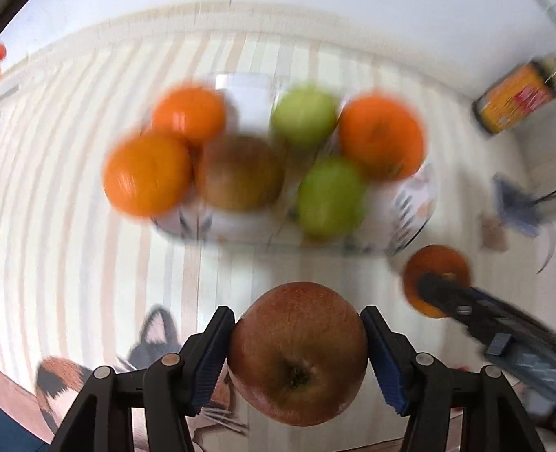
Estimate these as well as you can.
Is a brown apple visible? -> yes
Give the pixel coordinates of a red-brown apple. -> (298,354)
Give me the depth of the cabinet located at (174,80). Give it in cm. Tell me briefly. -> I can't answer that: there isn't a cabinet in the photo.
